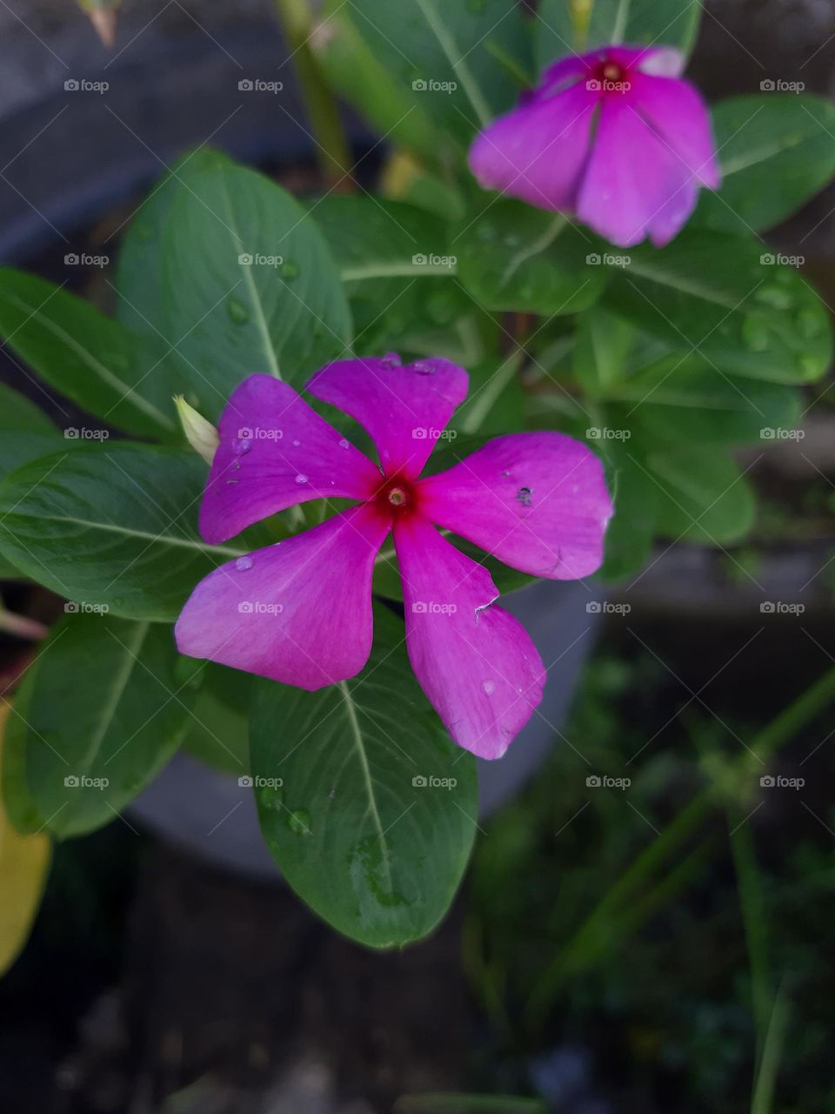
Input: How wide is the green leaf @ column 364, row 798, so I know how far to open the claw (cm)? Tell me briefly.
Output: I'd estimate 2.3 centimeters.
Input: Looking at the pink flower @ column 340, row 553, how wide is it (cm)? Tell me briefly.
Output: Around 3.9 centimeters, I'd say.
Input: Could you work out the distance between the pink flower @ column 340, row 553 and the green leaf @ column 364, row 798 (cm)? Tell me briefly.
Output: roughly 2.9 centimeters
